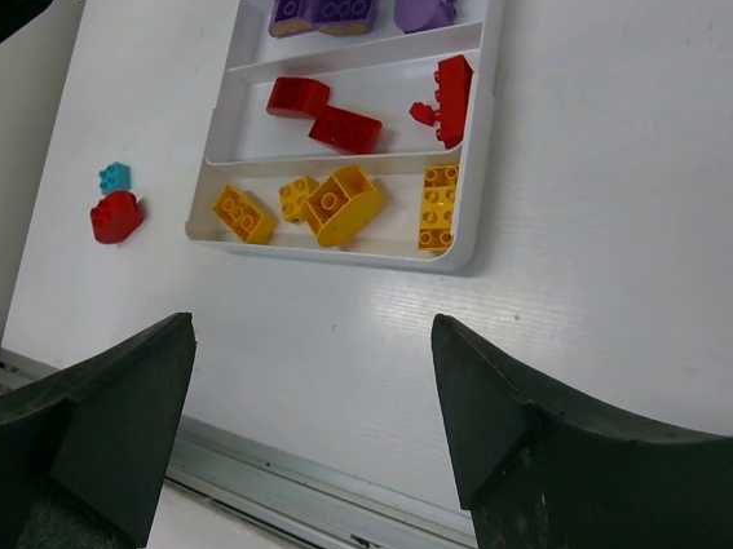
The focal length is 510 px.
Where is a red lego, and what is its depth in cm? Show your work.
Position in the image: (116, 216)
Endpoints: (95, 237), (134, 197)
Apparent span = √((134 − 95)² + (237 − 197)²) = 56 px
True span ≈ 6.3 cm
Depth = focal length × true span ÷ apparent span = 510 × 6.3 ÷ 56 = 57.4 cm
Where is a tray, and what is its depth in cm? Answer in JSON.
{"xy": [378, 71], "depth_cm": 44.1}
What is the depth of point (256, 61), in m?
0.528
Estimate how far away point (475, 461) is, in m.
0.106
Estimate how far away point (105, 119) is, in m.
0.679
